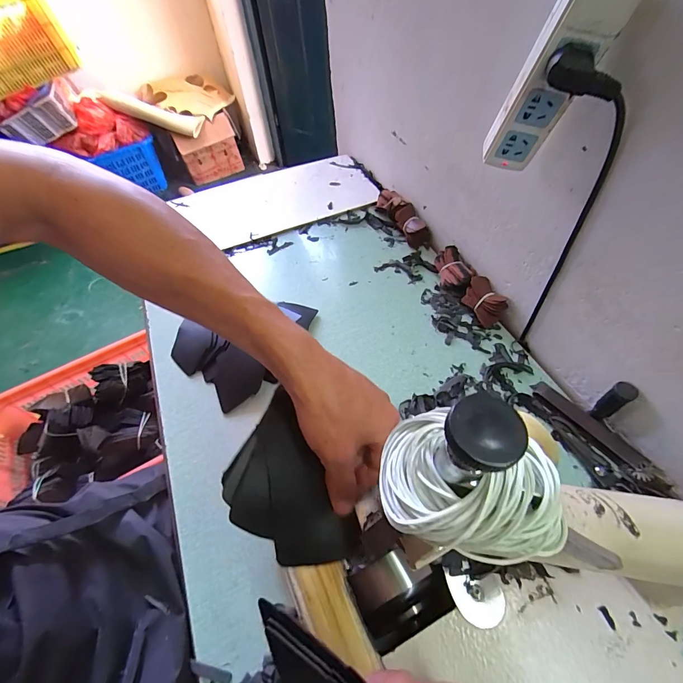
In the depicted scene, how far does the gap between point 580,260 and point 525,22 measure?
57.3 centimetres

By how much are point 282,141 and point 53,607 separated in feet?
8.717

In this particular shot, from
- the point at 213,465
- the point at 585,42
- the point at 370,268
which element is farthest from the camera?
the point at 370,268

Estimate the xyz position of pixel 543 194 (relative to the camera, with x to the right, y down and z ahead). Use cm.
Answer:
(25.3, -18.5, 44.6)

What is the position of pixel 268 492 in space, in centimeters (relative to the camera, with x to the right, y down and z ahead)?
(-5.6, 11.5, 27.2)

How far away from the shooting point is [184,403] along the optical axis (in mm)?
529

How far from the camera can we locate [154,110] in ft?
6.893

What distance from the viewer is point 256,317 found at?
0.813ft

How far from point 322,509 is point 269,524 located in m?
0.042

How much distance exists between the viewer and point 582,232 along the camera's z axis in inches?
16.54

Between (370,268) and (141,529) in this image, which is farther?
(370,268)

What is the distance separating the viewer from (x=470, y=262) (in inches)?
25.09

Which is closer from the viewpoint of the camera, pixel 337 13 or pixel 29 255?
pixel 337 13

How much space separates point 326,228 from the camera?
2.504ft

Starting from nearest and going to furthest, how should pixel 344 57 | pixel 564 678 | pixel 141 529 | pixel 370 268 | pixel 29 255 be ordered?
pixel 564 678 < pixel 141 529 < pixel 370 268 < pixel 344 57 < pixel 29 255

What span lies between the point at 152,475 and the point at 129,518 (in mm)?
88

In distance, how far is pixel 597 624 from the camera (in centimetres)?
24.8

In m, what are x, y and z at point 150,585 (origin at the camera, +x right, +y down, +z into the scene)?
(-0.213, 0.272, 0.397)

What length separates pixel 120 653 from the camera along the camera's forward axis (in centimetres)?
35.2

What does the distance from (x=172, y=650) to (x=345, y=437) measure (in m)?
0.315

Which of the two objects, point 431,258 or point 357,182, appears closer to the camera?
point 431,258

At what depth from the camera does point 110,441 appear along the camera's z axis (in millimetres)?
1009

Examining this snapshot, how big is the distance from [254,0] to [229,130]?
0.614 m
